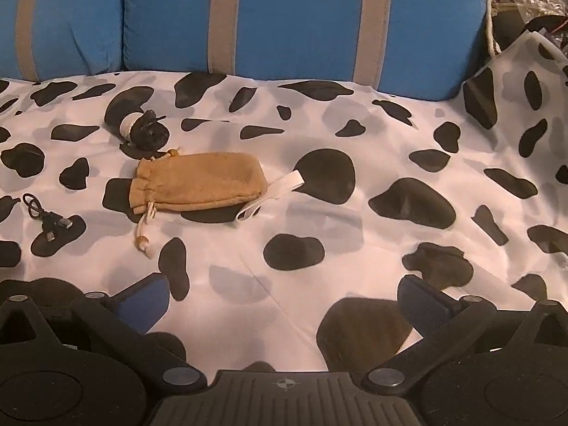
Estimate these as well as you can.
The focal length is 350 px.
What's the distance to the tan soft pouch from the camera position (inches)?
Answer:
13.0
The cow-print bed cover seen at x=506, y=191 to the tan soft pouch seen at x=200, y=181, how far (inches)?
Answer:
13.5
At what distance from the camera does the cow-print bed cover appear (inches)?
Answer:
14.0
